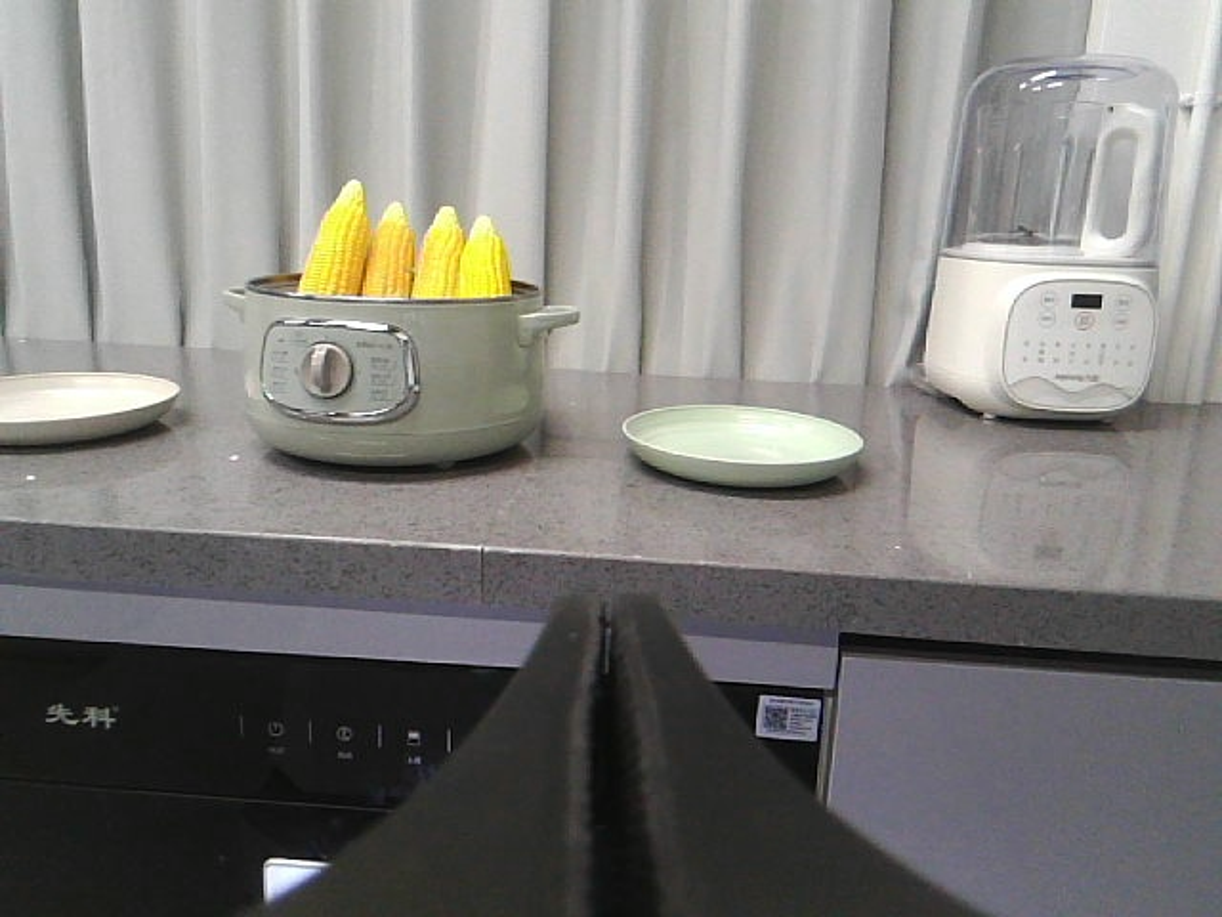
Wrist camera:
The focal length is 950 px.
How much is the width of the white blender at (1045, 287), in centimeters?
about 22.1 cm

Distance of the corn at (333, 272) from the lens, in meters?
about 0.807 m

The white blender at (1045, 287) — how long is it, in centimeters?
about 35.8 cm

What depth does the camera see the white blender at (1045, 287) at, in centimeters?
about 93.8 cm

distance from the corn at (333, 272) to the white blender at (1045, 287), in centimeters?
about 67.3 cm

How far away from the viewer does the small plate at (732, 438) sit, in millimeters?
about 841 mm

